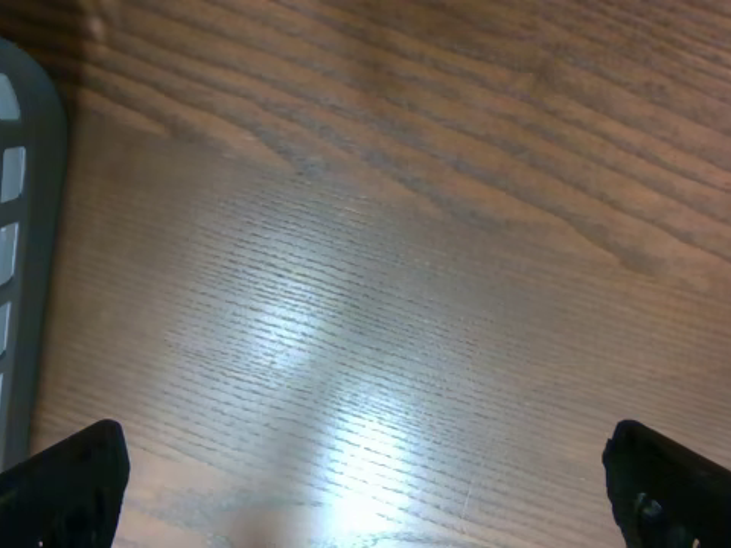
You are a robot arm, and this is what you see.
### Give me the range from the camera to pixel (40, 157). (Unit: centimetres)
I'd say 20.8 centimetres.

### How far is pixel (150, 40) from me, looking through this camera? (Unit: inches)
It's 8.7 inches away.

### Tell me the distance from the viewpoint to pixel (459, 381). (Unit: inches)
Roughly 10.3 inches.

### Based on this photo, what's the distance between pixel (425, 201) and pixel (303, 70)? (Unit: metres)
That's roughly 0.081 metres.

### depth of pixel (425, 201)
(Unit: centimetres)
It's roughly 23.6 centimetres from the lens.

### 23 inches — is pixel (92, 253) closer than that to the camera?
yes

